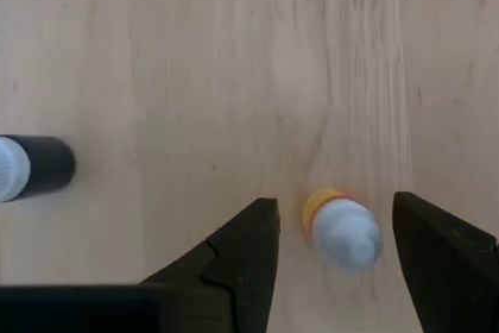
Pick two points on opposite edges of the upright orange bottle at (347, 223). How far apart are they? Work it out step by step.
Actual size ≈ 1.7 cm
Endpoints: (323, 255), (361, 205)
Size in the image = √((361 - 323)² + (255 - 205)²) = 63 px
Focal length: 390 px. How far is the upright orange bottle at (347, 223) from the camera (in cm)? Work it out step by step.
Depth = focal length · actual size / size in the image = 390 · 1.7 / 63 = 10.5 cm
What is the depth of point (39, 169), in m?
0.104
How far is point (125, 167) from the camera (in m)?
0.123
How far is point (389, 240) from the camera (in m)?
0.128
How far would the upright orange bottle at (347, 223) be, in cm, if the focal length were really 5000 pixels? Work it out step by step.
Depth = focal length · actual size / size in the image = 5000 · 1.7 / 63 = 134.9 cm
